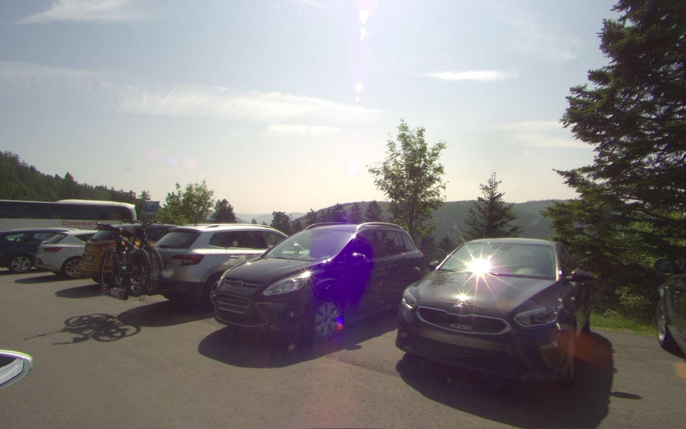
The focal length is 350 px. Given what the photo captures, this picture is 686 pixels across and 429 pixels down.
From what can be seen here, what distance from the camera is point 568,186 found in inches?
419

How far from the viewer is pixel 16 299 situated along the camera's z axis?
7.37 meters

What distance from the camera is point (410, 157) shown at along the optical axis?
9.45 metres

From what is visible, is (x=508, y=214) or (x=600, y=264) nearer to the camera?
(x=600, y=264)

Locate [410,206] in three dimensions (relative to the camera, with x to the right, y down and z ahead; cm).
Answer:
(181, -39, 947)

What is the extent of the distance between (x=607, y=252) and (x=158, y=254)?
10743 mm

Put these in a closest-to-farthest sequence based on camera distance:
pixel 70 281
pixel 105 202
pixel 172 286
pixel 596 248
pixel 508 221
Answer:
pixel 172 286 → pixel 596 248 → pixel 70 281 → pixel 508 221 → pixel 105 202

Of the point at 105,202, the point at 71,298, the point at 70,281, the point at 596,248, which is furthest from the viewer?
the point at 105,202

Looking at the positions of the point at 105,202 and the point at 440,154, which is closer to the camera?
the point at 440,154

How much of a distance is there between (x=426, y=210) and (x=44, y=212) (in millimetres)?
26825

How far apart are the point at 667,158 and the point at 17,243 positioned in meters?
21.1

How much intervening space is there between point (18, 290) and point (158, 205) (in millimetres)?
26240

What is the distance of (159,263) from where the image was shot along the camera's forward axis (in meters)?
6.40

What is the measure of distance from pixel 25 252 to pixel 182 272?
10.6 meters

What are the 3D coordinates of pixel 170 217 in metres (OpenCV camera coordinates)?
(-18.03, -0.38, 36.50)

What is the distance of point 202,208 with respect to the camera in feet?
72.5

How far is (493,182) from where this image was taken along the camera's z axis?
2009cm

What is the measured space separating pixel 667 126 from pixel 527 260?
26.6ft

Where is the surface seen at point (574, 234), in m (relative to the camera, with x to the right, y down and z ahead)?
(6.24, 0.36, 9.48)

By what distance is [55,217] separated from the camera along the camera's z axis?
2449 cm

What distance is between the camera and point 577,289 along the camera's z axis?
4.04m

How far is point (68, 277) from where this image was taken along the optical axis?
424 inches

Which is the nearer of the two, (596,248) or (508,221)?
(596,248)
